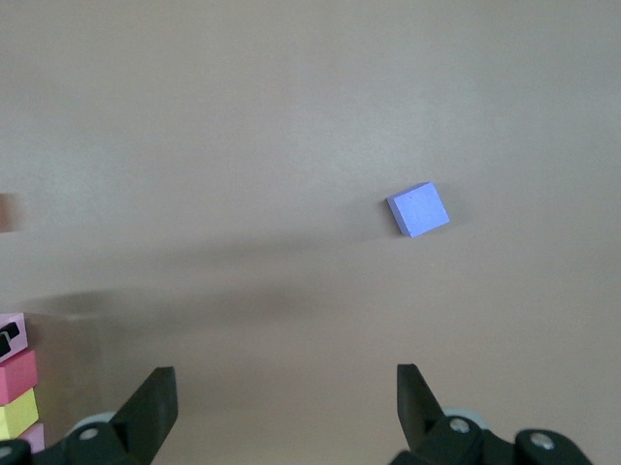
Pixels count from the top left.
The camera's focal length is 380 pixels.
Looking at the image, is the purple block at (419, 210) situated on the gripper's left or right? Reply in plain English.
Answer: Relative to the end effector, the purple block at (419, 210) falls on the right.
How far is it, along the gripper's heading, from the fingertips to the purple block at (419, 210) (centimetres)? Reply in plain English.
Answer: The remaining forward travel before the fingers are even with the purple block at (419, 210) is 36.3 cm.
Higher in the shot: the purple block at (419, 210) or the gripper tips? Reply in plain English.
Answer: The purple block at (419, 210) is higher in the shot.
